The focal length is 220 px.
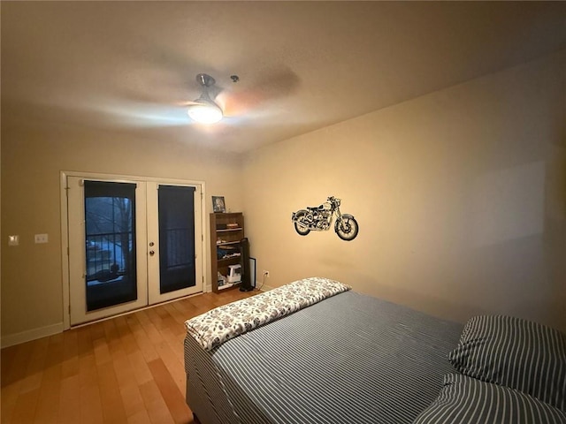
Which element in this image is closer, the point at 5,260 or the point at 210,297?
the point at 5,260

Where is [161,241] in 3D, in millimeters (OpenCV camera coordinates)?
(-1953, 476, 3484)

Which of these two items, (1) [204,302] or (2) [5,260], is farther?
(1) [204,302]

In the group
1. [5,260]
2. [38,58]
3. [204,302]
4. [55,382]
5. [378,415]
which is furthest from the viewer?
[204,302]

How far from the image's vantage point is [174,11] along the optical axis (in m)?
1.20

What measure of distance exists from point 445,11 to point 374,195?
1.62 meters

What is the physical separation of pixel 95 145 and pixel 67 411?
9.55 ft

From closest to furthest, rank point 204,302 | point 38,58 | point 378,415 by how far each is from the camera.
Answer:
point 378,415 → point 38,58 → point 204,302

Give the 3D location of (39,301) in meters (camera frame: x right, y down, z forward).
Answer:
(-2.96, 1.09, 2.63)

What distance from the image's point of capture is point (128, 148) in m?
3.20

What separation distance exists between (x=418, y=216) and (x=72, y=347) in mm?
4027

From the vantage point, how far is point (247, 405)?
41.1 inches

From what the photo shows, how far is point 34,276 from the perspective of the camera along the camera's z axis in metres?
2.62

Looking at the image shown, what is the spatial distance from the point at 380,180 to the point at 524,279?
1426 millimetres

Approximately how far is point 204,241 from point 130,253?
1.12 metres

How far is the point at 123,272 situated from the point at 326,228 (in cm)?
301

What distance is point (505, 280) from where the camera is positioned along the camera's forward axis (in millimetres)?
1808

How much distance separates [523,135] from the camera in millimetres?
1705

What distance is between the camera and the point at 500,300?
6.01ft

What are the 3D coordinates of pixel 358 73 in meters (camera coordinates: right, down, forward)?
(0.63, -1.15, 1.81)

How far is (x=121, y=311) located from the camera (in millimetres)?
3148

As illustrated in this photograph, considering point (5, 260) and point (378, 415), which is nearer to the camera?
point (378, 415)

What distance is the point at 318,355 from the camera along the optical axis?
129 cm
